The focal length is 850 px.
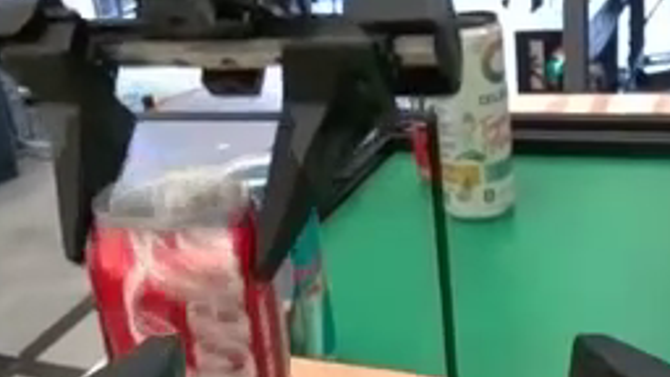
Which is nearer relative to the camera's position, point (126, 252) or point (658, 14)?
point (126, 252)

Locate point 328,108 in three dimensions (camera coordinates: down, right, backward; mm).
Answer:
(-27, -3, -289)

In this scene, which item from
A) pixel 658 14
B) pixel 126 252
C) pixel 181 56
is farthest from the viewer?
pixel 658 14

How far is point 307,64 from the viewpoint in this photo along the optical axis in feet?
0.929

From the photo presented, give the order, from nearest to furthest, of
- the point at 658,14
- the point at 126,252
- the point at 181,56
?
the point at 126,252, the point at 181,56, the point at 658,14

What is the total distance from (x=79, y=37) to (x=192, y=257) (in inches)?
3.91

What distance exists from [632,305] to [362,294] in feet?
0.591

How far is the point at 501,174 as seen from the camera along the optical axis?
68.7 cm

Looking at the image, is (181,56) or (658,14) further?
(658,14)

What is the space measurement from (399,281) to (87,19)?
0.352m

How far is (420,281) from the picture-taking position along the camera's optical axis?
60.9 cm

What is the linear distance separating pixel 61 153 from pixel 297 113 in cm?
8.9

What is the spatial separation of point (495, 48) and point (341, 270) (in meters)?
0.205

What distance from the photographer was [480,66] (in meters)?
0.649

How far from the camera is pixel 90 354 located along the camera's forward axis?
2.113 m

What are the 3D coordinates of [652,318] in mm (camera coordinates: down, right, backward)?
(80, 194, -525)

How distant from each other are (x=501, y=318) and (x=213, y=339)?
309 millimetres

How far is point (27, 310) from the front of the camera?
2390mm

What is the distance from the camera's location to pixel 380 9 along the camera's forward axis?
279 mm

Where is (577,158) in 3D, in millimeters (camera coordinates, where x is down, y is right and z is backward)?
(-27, 220, -787)

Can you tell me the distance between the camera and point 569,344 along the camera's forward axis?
514mm

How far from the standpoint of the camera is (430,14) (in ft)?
0.915
